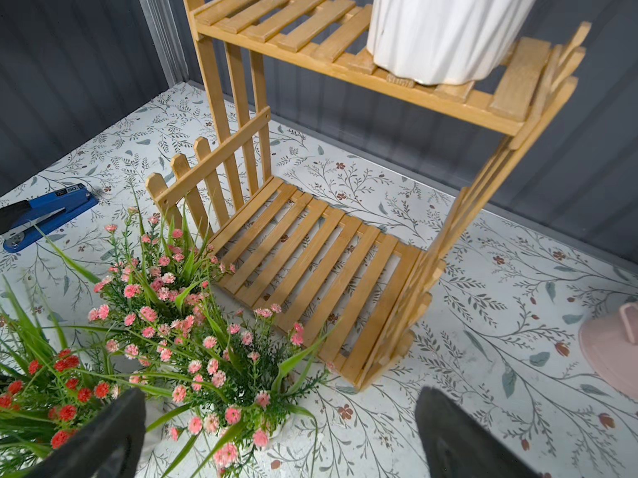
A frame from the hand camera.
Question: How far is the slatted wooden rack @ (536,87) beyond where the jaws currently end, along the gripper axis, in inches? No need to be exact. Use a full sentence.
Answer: The remaining forward travel before the fingers are even with the slatted wooden rack @ (536,87) is 6in.

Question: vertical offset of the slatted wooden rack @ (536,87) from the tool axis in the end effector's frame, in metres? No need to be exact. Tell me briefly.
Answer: Go 0.09m up.

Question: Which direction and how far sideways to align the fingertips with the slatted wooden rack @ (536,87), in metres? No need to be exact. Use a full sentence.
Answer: The side offset from the fingertips to the slatted wooden rack @ (536,87) works out to 0.16m right.

